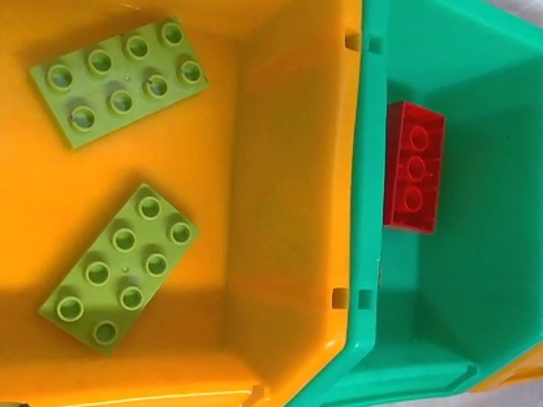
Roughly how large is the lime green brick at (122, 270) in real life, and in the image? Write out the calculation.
Real size ≈ 6.3 cm
Edges: (71, 335), (173, 206)
Apparent size = √((173 − 71)² + (335 − 206)²) = 164 px
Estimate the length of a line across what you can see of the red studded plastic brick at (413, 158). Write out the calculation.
Real size ≈ 6.4 cm
Edges: (409, 230), (417, 105)
Apparent size = √((417 − 409)² + (230 − 105)²) = 125 px
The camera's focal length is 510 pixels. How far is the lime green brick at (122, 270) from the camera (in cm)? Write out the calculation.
Distance = focal length × real size ÷ apparent size = 510 × 6.3 ÷ 164 = 19.6 cm
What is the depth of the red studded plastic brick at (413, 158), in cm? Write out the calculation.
Distance = focal length × real size ÷ apparent size = 510 × 6.4 ÷ 125 = 26.1 cm
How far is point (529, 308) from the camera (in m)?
0.238
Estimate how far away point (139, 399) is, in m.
0.173
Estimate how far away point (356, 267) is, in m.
0.175
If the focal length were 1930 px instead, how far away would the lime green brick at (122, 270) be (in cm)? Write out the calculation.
Distance = focal length × real size ÷ apparent size = 1930 × 6.3 ÷ 164 = 74.1 cm
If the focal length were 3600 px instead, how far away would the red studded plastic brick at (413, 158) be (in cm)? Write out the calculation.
Distance = focal length × real size ÷ apparent size = 3600 × 6.4 ÷ 125 = 184.3 cm
